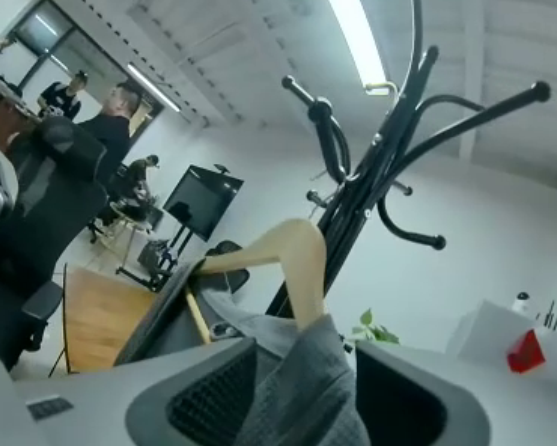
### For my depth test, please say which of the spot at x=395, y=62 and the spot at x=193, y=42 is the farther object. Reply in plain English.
The spot at x=193, y=42 is more distant.

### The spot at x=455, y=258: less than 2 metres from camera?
yep

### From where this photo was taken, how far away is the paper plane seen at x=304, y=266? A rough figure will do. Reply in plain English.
I don't see the paper plane anywhere in the frame.

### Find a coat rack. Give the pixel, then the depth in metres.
x=401, y=104, 0.3 metres

